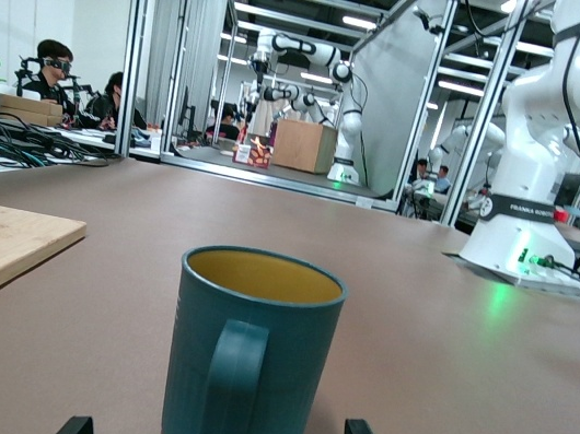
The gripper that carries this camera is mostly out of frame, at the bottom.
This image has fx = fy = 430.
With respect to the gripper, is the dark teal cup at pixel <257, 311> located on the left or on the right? right
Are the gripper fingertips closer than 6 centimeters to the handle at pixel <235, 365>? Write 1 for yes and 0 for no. 1
